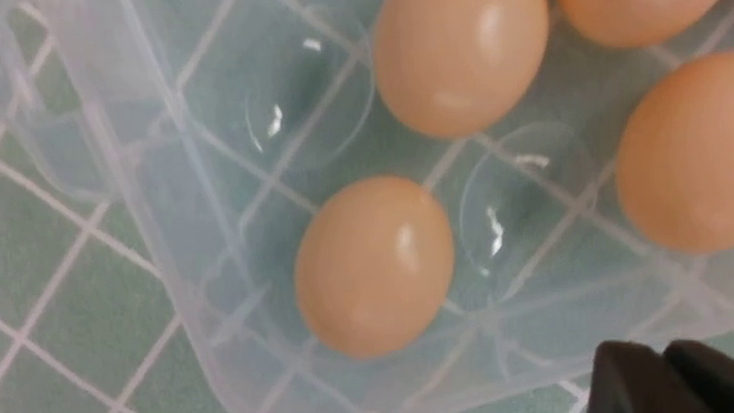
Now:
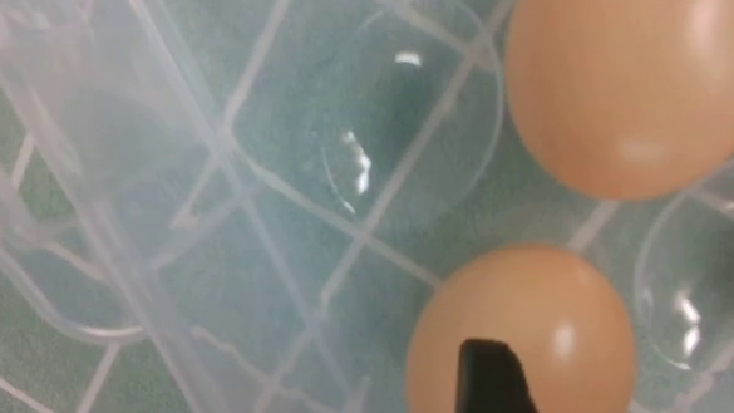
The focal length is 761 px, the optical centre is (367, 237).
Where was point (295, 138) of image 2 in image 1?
[227, 104]
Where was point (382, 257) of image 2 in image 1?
[286, 196]
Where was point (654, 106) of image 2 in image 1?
[459, 72]
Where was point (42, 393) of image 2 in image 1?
out of view
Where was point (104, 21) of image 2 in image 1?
[94, 7]
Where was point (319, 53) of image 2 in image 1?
[249, 43]
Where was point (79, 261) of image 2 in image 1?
[44, 197]
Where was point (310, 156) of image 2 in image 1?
[238, 117]
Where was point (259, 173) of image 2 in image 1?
[198, 129]
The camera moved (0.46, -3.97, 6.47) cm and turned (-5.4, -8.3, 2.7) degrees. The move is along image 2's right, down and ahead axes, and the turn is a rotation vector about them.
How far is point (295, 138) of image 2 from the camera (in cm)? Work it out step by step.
Same point in image 1: (227, 104)
Lens distortion: small
Without the rotation = (227, 104) rotated by (5.4, 8.3, -2.7) degrees = (329, 36)
Shift in y = 36 - 138 = -102 px
Pixels from centre = 36 - 237 = -201 px
Depth = (focal length * move down - pixels from centre * move ahead) / shift = (761 * (-3.97) - (-201) * 6.47) / (-102) = (-3021.17 - (-1300.47)) / (-102) = -1720.7 / (-102) = 16.9 cm
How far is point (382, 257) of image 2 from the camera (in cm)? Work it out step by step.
Same point in image 1: (286, 196)
Lens distortion: small
Without the rotation = (286, 196) rotated by (5.4, 8.3, -2.7) degrees = (393, 125)
Shift in y = 125 - 257 = -132 px
Pixels from centre = 125 - 237 = -112 px
Depth = (focal length * move down - pixels from centre * move ahead) / shift = (761 * (-3.97) - (-112) * 6.47) / (-132) = (-3021.17 - (-724.64)) / (-132) = -2296.53 / (-132) = 17.4 cm
